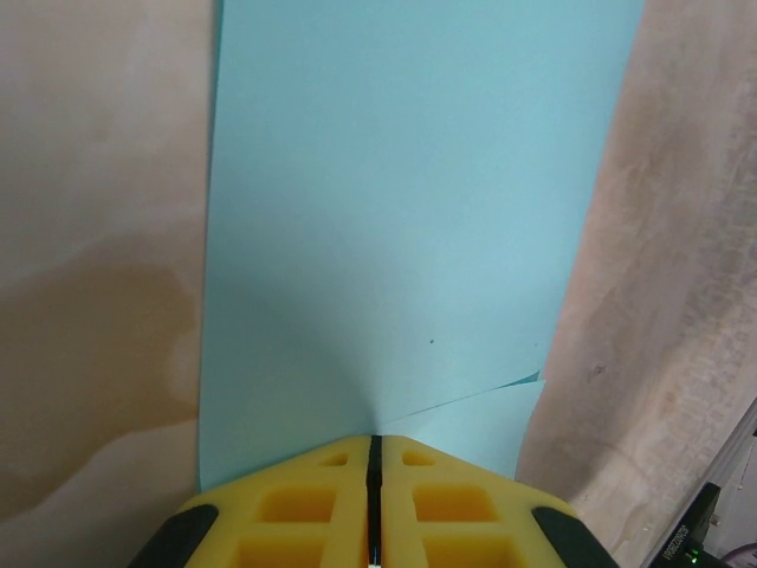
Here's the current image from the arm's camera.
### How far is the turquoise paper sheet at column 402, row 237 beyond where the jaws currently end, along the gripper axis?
roughly 11 millimetres

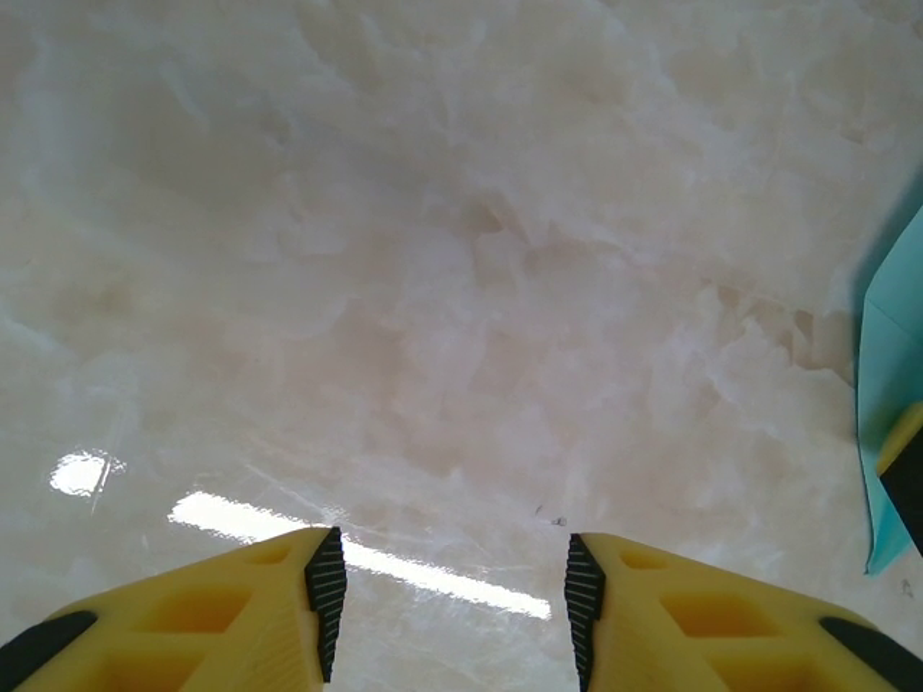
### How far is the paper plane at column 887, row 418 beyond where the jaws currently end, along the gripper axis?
roughly 130 millimetres

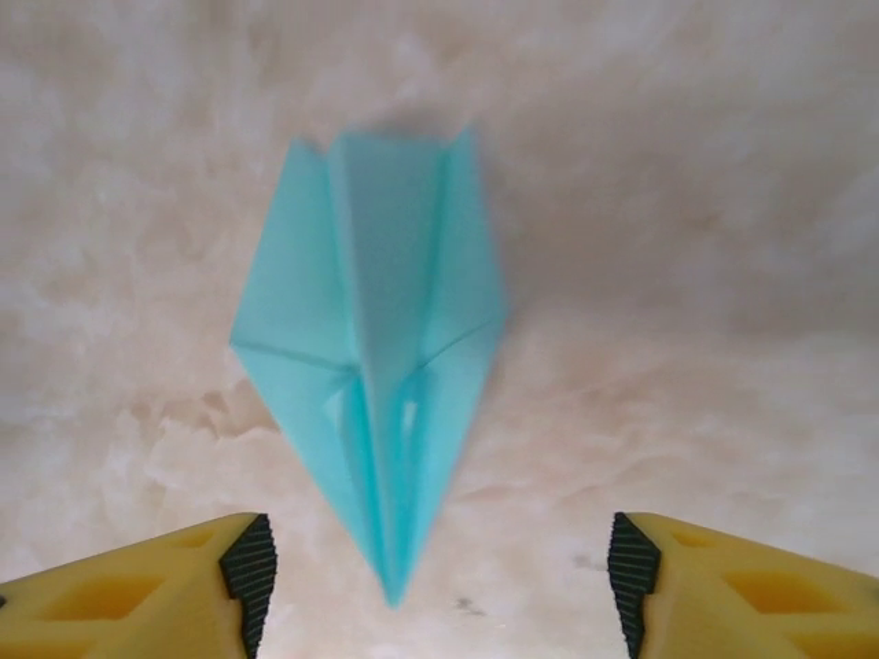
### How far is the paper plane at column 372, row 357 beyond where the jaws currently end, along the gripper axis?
roughly 135 millimetres

